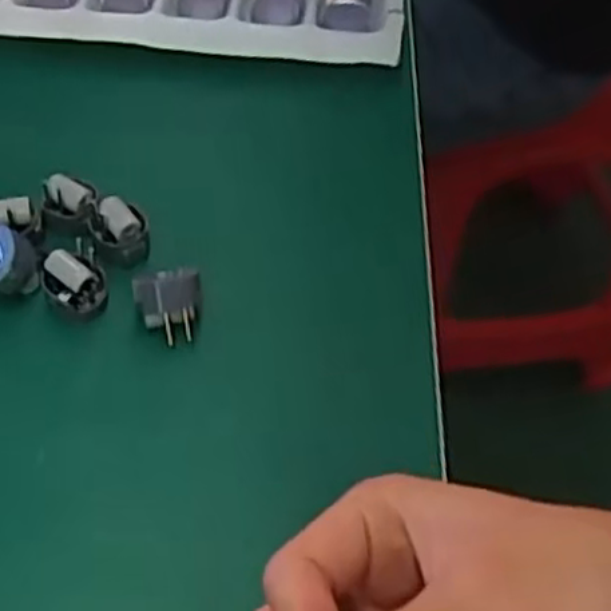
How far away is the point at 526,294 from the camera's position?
134.0cm

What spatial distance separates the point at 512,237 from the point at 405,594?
1072mm

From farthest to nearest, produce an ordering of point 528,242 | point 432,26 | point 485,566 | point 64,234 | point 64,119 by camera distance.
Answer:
1. point 528,242
2. point 432,26
3. point 64,119
4. point 64,234
5. point 485,566

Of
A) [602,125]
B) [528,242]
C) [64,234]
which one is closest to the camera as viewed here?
[64,234]

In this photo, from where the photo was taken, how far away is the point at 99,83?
19.10 inches

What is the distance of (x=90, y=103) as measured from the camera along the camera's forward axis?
1.585 feet

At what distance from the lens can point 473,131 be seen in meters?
0.872

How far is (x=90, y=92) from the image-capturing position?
484 millimetres

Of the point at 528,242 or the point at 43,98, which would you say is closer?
the point at 43,98

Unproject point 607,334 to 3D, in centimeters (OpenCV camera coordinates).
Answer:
(35.3, 3.1, 114.3)

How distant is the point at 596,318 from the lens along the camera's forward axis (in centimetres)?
113.9

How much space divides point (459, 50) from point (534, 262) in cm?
59.3

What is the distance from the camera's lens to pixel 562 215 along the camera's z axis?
4.301 ft

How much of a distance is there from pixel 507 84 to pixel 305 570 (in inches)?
25.43

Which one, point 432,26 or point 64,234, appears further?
point 432,26

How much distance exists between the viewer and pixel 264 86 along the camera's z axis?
1.581ft

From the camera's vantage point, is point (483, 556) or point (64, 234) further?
point (64, 234)

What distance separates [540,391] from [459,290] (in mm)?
202

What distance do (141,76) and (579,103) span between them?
0.539 m

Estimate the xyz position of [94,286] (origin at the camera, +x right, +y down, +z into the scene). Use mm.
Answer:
(-91, -8, 388)

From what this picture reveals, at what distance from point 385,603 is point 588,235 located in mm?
1117

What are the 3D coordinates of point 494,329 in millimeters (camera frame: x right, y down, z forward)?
(217, 25, 1112)

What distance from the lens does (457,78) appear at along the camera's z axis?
803 millimetres
